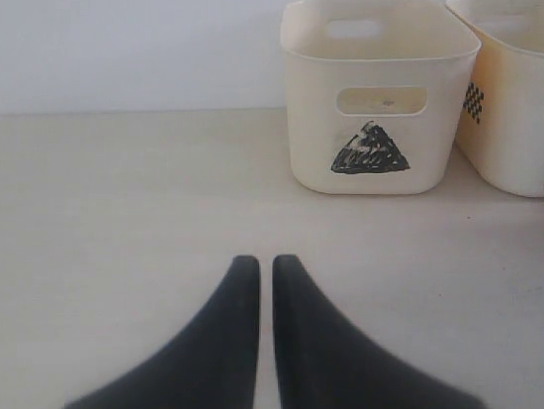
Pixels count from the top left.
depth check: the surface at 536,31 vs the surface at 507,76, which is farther the surface at 536,31
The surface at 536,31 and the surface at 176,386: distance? 27.6 in
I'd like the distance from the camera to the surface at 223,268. 16.0 in
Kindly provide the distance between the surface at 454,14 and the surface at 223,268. 14.6 in
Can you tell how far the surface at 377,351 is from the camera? 2.9 in
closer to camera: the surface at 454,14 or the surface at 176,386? the surface at 176,386
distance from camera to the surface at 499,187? 19.6 in
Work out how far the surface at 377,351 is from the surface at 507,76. 16.9 in
